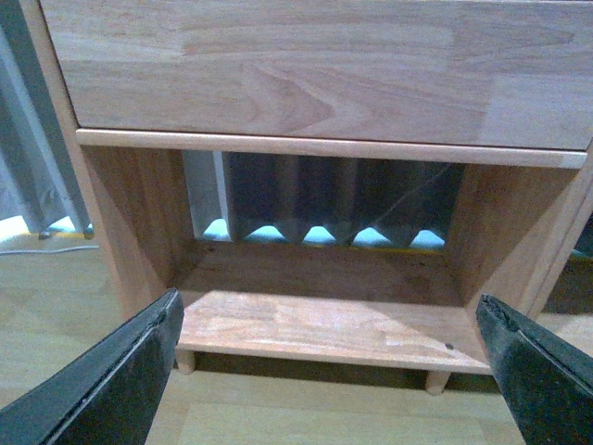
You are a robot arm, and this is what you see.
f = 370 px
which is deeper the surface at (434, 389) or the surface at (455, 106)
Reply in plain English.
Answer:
As for the surface at (434, 389) and the surface at (455, 106), the farther away is the surface at (434, 389).
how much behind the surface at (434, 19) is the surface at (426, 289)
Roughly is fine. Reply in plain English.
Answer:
Relative to the camera, the surface at (426, 289) is deeper than the surface at (434, 19) by 41cm.
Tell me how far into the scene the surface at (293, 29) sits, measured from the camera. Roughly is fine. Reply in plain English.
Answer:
The estimated depth of the surface at (293, 29) from the camera is 31cm.
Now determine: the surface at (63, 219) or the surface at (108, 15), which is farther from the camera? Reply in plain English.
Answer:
Of the surface at (63, 219) and the surface at (108, 15), the more remote from the camera is the surface at (63, 219).
